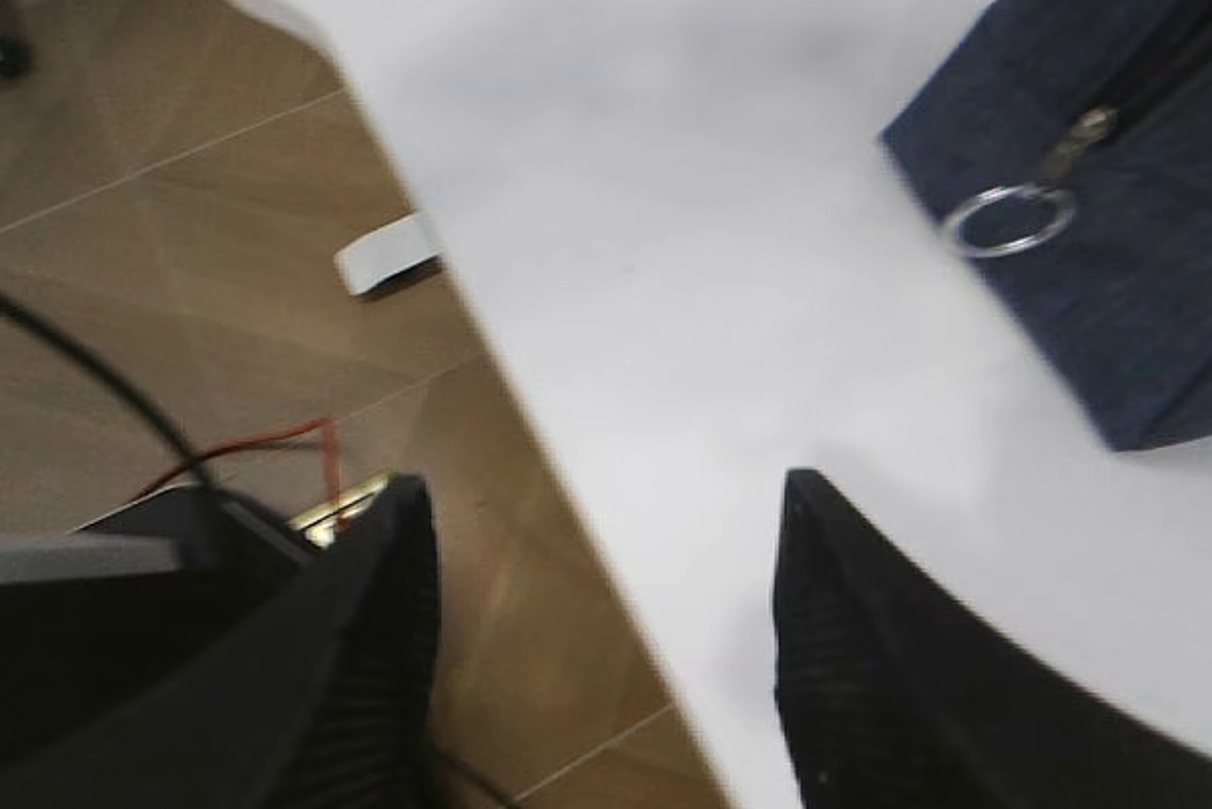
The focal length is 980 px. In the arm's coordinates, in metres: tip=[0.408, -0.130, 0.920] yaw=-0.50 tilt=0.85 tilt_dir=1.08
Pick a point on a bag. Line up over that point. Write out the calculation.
Bag: pixel (1072, 149)
Where the gripper would land: (595, 756)
Error right in the image: about 0.113 m
Error up in the image: about 0.108 m
Image right, in the arm's axes = (cos(yaw), sin(yaw)) = (cos(-0.50), sin(-0.50)) = (0.878, -0.479)
Image up, in the arm's axes = (-sin(yaw), cos(yaw)) = (0.479, 0.878)
Move = error right * image right + error up * image up = 0.113 * (0.878, -0.479) + 0.108 * (0.479, 0.878) = (0.151, 0.041) m
New position = tip + move = (0.408, -0.130) + (0.151, 0.041) = (0.559, -0.089) m
Length of the move = sqrt(0.151^2 + 0.041^2) = 0.156 m
Lined up before moving (within 0.02 m)? 0.156 >= 0.02, so no
